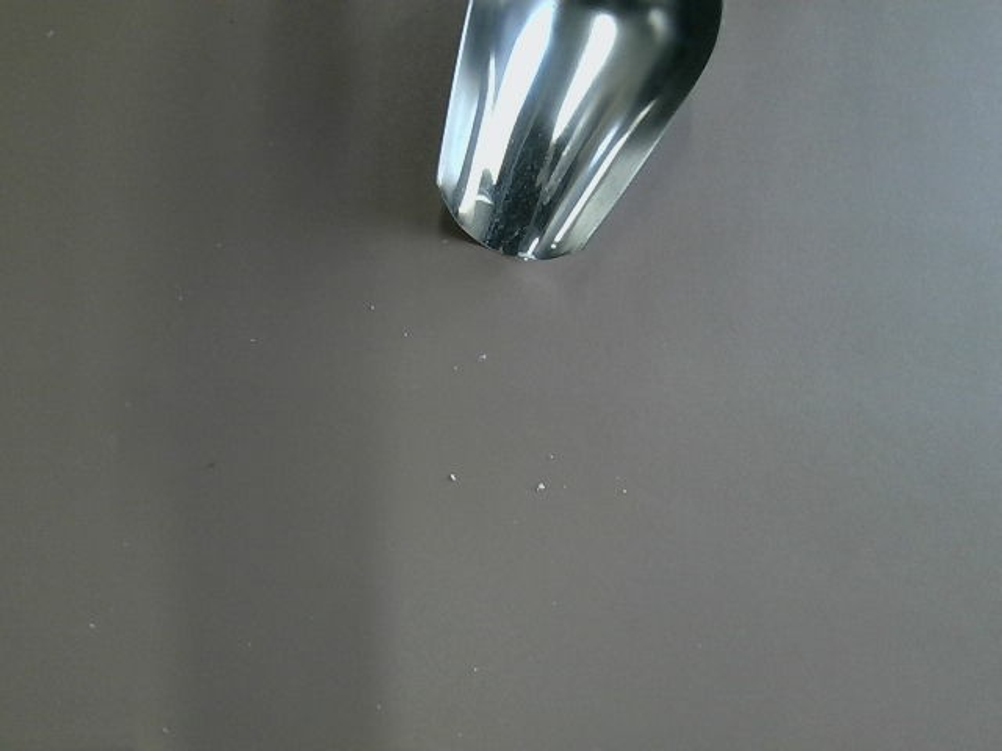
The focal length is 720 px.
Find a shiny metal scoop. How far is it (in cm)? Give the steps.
Position in the image: (569, 86)
Opposite edges: (451, 99), (660, 135)
Apparent size = sqrt((660 - 451)**2 + (135 - 99)**2) = 212 px
Physical size ~ 8.7 cm
Depth = focal length * physical size / apparent size = 720 * 8.7 / 212 = 29.5 cm
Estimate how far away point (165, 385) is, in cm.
31.9
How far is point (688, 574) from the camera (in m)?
0.330
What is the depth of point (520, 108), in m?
0.297
